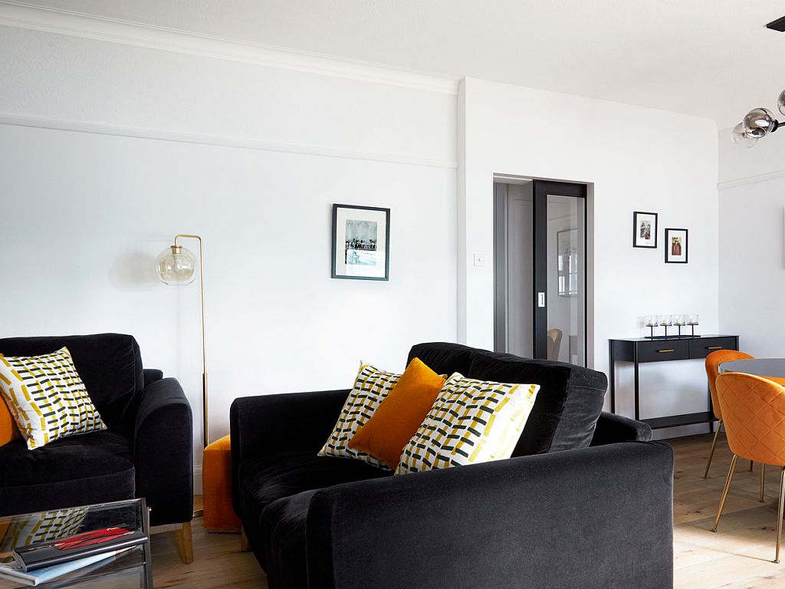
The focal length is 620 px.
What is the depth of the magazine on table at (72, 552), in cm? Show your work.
Edges: (15, 561), (143, 531)
Real span ≈ 36.0 cm
Span in the image = √((143 - 15)² + (561 - 531)²) = 131 px
Distance = focal length · real span / span in the image = 620 · 36.0 / 131 = 170.4 cm
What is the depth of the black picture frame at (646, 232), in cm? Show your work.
Edges: (644, 212), (644, 248)
Real span ≈ 30.1 cm
Span in the image = 248 - 212 = 36 px
Distance = focal length · real span / span in the image = 620 · 30.1 / 36 = 518.4 cm
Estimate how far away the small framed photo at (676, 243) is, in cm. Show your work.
Edges: (676, 228), (676, 263)
Real span ≈ 30.7 cm
Span in the image = 263 - 228 = 35 px
Distance = focal length · real span / span in the image = 620 · 30.7 / 35 = 543.8 cm
